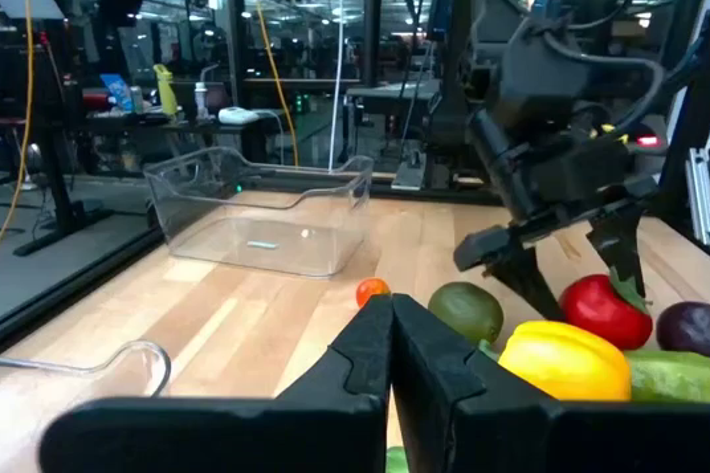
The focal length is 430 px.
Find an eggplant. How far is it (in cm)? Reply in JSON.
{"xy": [702, 329], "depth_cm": 32.1}
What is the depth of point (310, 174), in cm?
80.1
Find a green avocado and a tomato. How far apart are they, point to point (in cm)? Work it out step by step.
Green avocado: pixel (464, 306), depth ~ 36.4 cm
Tomato: pixel (600, 313), depth ~ 33.6 cm
Gap across the image ~ 10.1 cm
Depth gap = 36.4 - 33.6 = 2.8 cm
Distance = sqrt(gap across the image**2 + depth gap**2) = sqrt(10.1**2 + 2.8**2) = 10.5 cm
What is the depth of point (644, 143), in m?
0.881
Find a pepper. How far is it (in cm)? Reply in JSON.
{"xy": [558, 355], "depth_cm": 26.1}
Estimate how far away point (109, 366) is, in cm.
35.1
